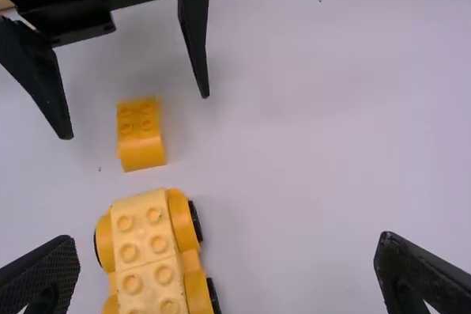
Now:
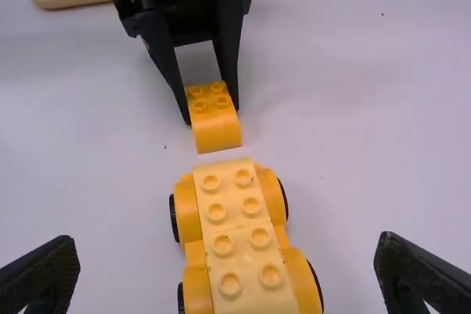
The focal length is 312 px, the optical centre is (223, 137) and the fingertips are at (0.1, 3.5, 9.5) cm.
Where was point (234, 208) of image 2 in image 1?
[143, 246]
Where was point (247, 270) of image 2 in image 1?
[149, 305]
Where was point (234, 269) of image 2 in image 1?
[138, 305]
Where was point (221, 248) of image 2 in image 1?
[129, 287]
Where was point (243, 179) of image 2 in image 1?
[153, 215]
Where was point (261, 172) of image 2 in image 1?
[174, 200]
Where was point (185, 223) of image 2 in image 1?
[105, 257]
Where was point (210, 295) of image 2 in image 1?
out of view
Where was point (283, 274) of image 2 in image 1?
[180, 306]
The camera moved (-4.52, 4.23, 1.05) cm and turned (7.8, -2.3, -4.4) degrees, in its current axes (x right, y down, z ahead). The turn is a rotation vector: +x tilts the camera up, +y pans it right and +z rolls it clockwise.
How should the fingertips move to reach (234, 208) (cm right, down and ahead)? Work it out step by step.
In image 1: (143, 246)
Lens distortion: small
With the camera's turn undone = (143, 246) rotated by (-7.8, 2.3, 4.4) degrees = (142, 288)
Shift in x = 142 - 234 = -92 px
Pixels from centre = 142 - 223 = -81 px
Depth = (focal length * move right - pixels from centre * move ahead) / shift = (312 * (-4.52) - (-81) * 1.05) / (-92) = (-1410.24 - (-85.05)) / (-92) = -1325.19 / (-92) = 14.4 cm
Right of the camera = (x - centre x) * depth / focal length = (234 - 223) * 14.4 / 312 = 0.5 cm
Down from the camera = (y - centre y) * depth / focal length = (208 - 137) * 14.4 / 312 = 3.3 cm
From the fingertips = (right, down, depth) - fingertips = (0.5, 3.3, 14.4) - (0.1, 3.5, 9.5) = (0.4, -0.2, 4.9) cm
Would closing now pinch that exact spot? no
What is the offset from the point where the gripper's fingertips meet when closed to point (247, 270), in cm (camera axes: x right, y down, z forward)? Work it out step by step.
In image 1: (149, 305)
Lens distortion: small
With the camera's turn undone = (149, 305) rotated by (-7.8, 2.3, 4.4) degrees = (141, 356)
Shift in x = 141 - 247 = -106 px
Pixels from centre = 141 - 223 = -82 px
Depth = (focal length * move right - pixels from centre * move ahead) / shift = (312 * (-4.52) - (-82) * 1.05) / (-106) = (-1410.24 - (-86.1)) / (-106) = -1324.14 / (-106) = 12.5 cm
Right of the camera = (x - centre x) * depth / focal length = (247 - 223) * 12.5 / 312 = 1.0 cm
Down from the camera = (y - centre y) * depth / focal length = (270 - 137) * 12.5 / 312 = 5.3 cm
From the fingertips = (right, down, depth) - fingertips = (1.0, 5.3, 12.5) - (0.1, 3.5, 9.5) = (0.9, 1.8, 3.0) cm
Would closing now pinch that exact spot? no
